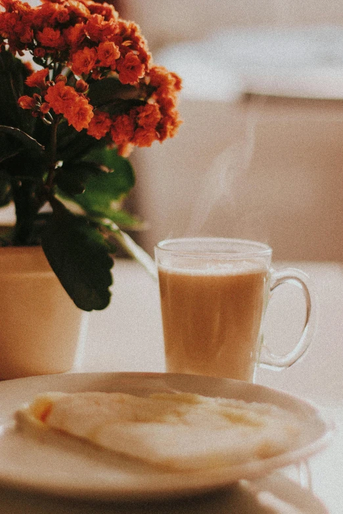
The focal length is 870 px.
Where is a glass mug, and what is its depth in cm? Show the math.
Location: (222, 306)
Endpoints: (177, 239), (273, 367)
Apparent size = √((273 - 177)² + (367 - 239)²) = 160 px
True size ≈ 11.4 cm
Depth = focal length × true size / apparent size = 870 × 11.4 / 160 = 62.0 cm
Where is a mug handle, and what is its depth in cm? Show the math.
Location: (307, 324)
Endpoints: (284, 367), (298, 270)
Apparent size = √((298 - 284)² + (367 - 270)²) = 98 px
True size ≈ 7.1 cm
Depth = focal length × true size / apparent size = 870 × 7.1 / 98 = 63.0 cm
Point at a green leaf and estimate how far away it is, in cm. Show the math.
Location: (79, 258)
Endpoints: (58, 210), (101, 308)
Apparent size = √((101 - 58)² + (308 - 210)²) = 107 px
True size ≈ 7.5 cm
Depth = focal length × true size / apparent size = 870 × 7.5 / 107 = 61.0 cm
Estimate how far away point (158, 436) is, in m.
0.458
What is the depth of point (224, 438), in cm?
45.6
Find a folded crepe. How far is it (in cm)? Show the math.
Location: (168, 427)
Endpoints: (16, 413), (296, 437)
Apparent size = √((296 - 16)² + (437 - 413)²) = 281 px
True size ≈ 15.4 cm
Depth = focal length × true size / apparent size = 870 × 15.4 / 281 = 47.7 cm
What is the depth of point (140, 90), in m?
0.597
